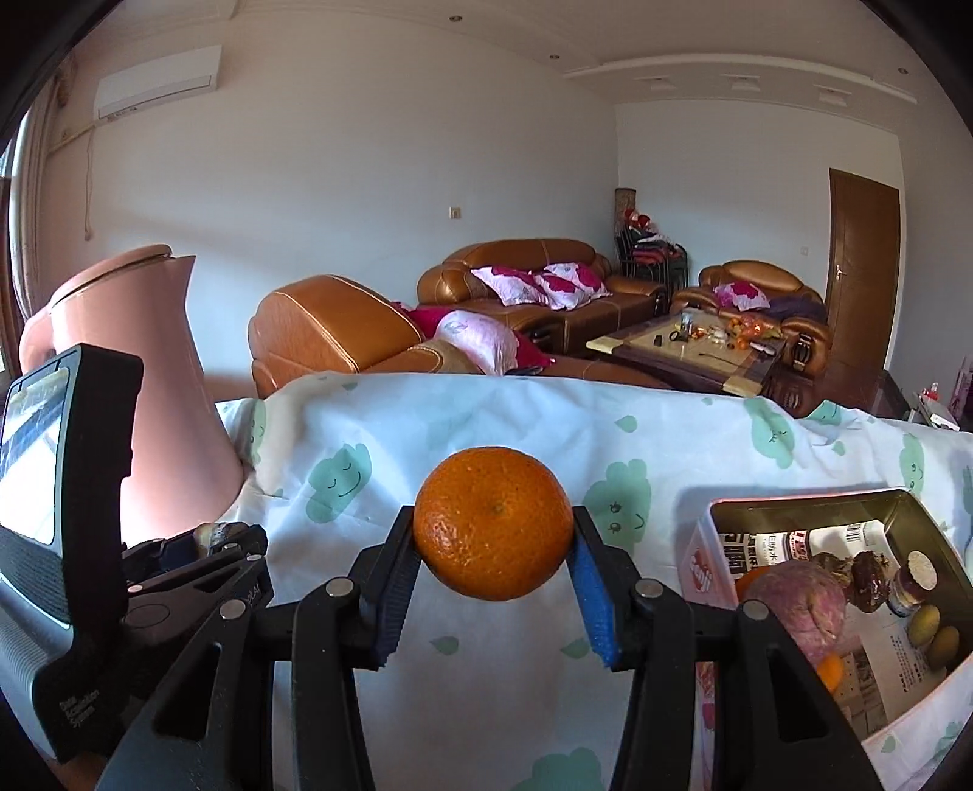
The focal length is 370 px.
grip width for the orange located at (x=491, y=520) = 44 millimetres
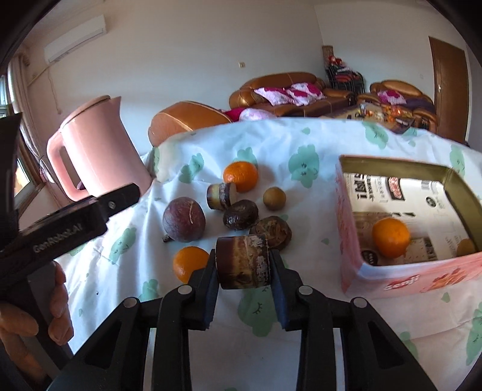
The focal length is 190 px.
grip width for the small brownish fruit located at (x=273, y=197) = 26 millimetres
